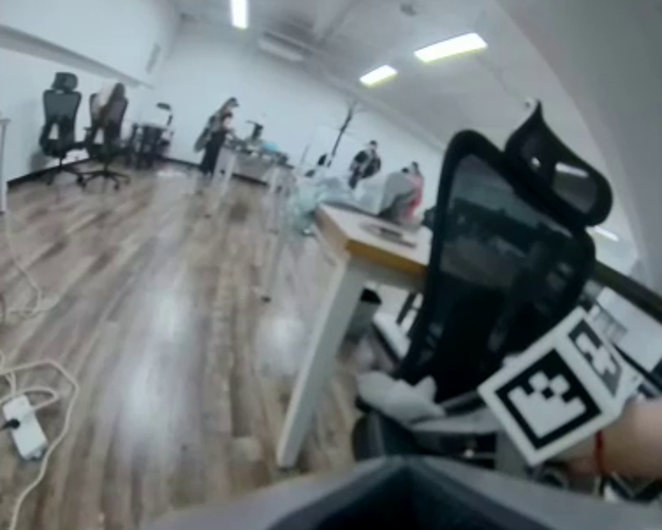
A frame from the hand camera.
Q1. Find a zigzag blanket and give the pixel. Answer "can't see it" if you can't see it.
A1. can't see it

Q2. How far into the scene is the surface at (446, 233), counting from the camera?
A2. About 0.410 m.

